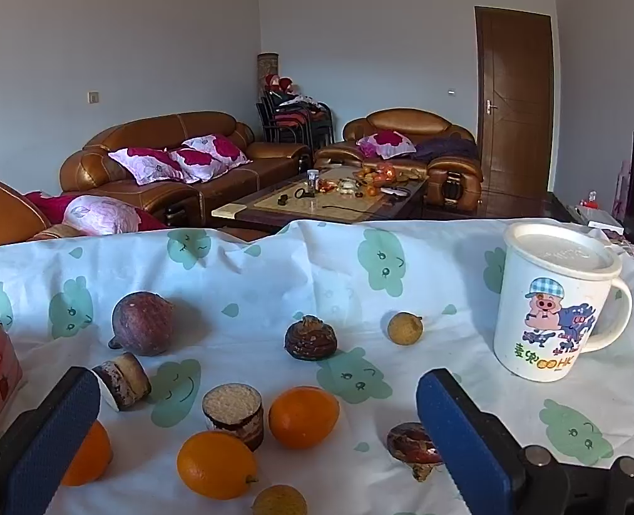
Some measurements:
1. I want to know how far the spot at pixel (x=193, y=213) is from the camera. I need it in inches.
88.1 inches
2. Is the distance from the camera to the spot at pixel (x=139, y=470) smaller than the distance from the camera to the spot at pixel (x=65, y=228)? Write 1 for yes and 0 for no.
1
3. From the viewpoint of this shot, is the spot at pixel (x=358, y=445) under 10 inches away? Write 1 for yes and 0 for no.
1
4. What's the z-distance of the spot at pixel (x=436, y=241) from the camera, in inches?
13.9 inches
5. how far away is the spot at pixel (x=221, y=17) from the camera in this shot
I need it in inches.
138.5 inches
